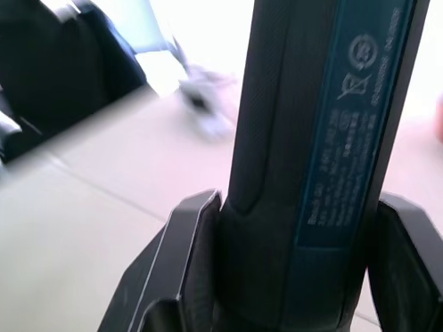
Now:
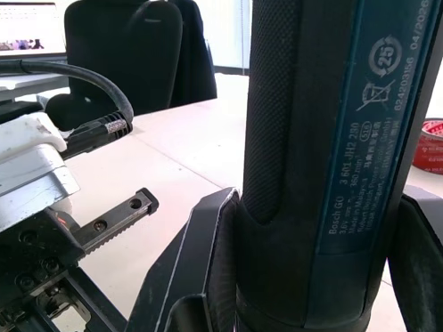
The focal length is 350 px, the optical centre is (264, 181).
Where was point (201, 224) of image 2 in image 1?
on the gripper
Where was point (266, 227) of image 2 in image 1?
on the gripper
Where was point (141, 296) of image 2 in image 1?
on the gripper
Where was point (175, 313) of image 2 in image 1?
on the gripper
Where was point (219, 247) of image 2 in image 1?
on the gripper
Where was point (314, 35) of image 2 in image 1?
on the gripper
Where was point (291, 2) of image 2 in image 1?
on the gripper
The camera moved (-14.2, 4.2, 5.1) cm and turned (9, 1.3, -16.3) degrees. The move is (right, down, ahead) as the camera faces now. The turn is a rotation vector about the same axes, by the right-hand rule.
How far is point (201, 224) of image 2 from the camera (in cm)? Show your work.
Match in image 1: it moves with the camera, so can't triangulate
Estimated depth ~ 7.2 cm
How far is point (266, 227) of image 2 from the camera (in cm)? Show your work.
Match in image 1: it moves with the camera, so can't triangulate
Estimated depth ~ 7.4 cm
